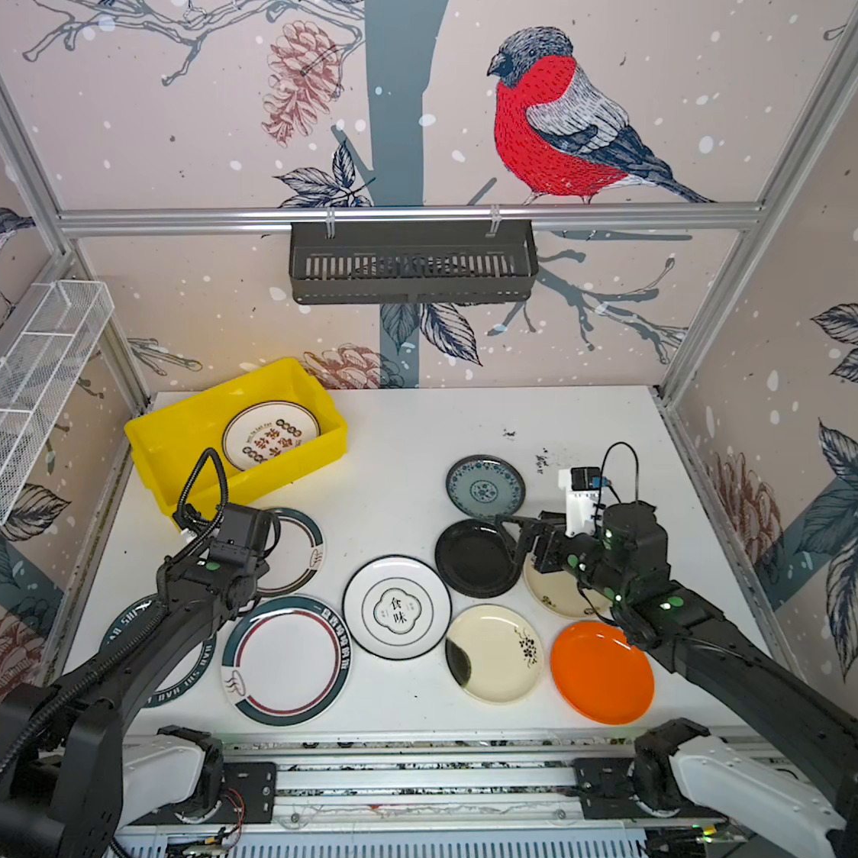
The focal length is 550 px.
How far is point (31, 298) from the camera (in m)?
0.895
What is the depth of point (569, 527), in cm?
73.1
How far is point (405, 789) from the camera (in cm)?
76.0
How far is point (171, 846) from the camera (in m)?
0.715
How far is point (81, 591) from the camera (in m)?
0.998
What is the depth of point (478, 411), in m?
1.227
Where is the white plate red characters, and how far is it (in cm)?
(256, 434), 116.2 cm
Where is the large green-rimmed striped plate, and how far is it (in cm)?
(288, 660), 85.7 cm
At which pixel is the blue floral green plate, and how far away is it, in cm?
(481, 486), 107.8 cm
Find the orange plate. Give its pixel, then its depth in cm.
(609, 682), 83.4 cm
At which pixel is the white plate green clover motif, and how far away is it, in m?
(398, 606), 0.916 m
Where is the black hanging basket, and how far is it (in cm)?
(333, 262), 97.5 cm
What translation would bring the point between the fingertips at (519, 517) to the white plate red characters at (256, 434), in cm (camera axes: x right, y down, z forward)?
-46.3, -12.7, 33.7
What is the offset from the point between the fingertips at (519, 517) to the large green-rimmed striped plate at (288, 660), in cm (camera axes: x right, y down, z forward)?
-34.9, 22.6, 3.2
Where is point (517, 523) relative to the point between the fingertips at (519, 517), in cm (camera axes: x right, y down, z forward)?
-2.3, -0.3, -8.0
